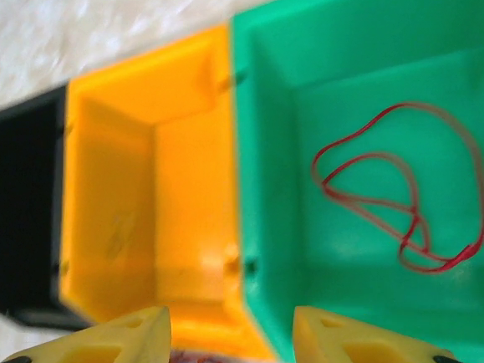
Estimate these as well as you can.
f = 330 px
Question: In end-effector terms, how much left/right and up/down until the tool tip points at the green bin located at (298, 119)? Reply in plain English.
Answer: That's 4.5 centimetres right and 2.5 centimetres up.

Question: Given the gripper's current pointing direction, how far ahead of the fingertips is the green bin located at (298, 119)? Reply in plain English.
Answer: Roughly 15.1 centimetres.

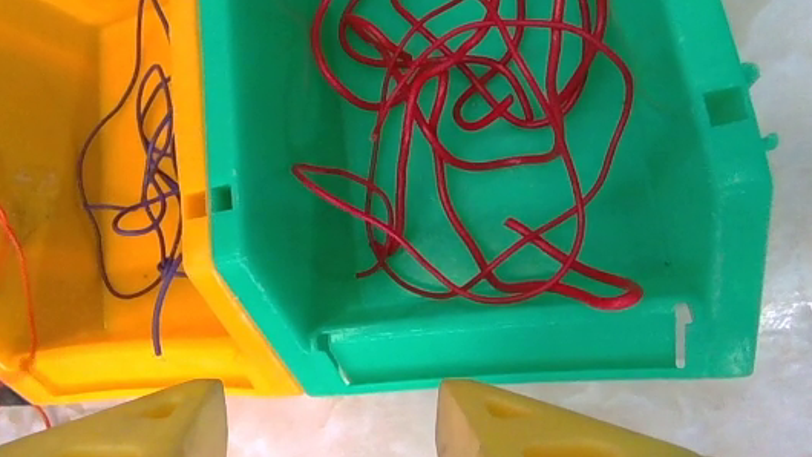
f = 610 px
Question: In end-effector terms, how much left/right and up/down until the tool tip points at the green bin located at (696, 158)? Reply in plain English.
Answer: That's 7.5 centimetres right and 2.3 centimetres up.

Question: Given the gripper's current pointing direction, how far ahead of the fingertips is the green bin located at (696, 158)? Reply in plain English.
Answer: Roughly 4.4 centimetres.

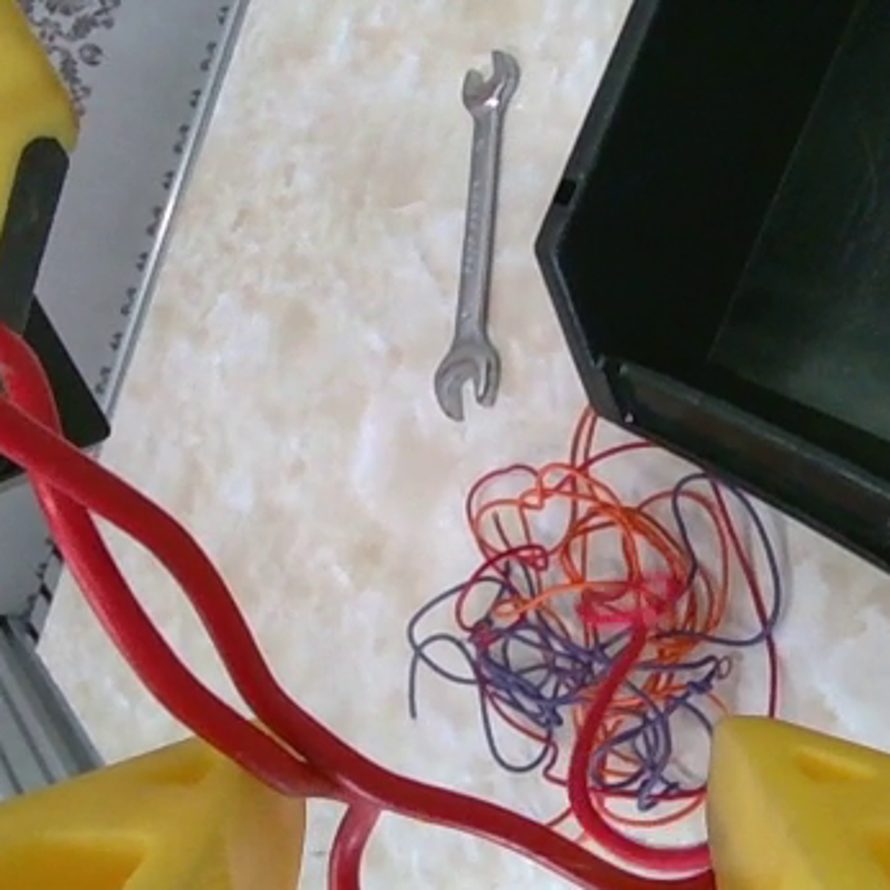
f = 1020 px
Question: In end-effector terms, how much left/right and up/down until the tool tip points at the black bin located at (860, 147)? Reply in plain English.
Answer: That's 10.4 centimetres right and 0.8 centimetres up.

Question: Given the gripper's current pointing direction, how far ahead of the fingertips is the black bin located at (860, 147)? Reply in plain English.
Answer: Roughly 22.3 centimetres.

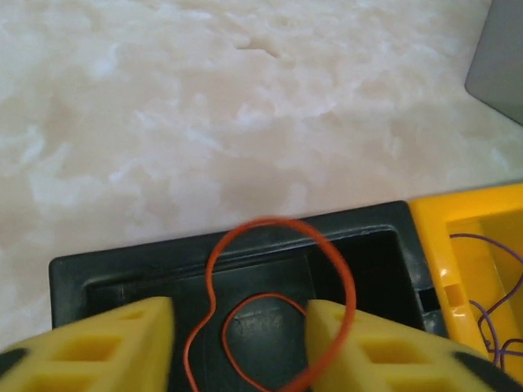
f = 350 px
Question: In end-effector terms, how much left/right and up/down until the tool tip points at the black bin located at (119, 270)? Reply in plain English.
Answer: That's 3.4 centimetres left and 0.8 centimetres up.

Question: Given the gripper's current pointing direction, how far ahead of the fingertips is the black bin located at (119, 270)? Reply in plain English.
Answer: Roughly 0.9 centimetres.

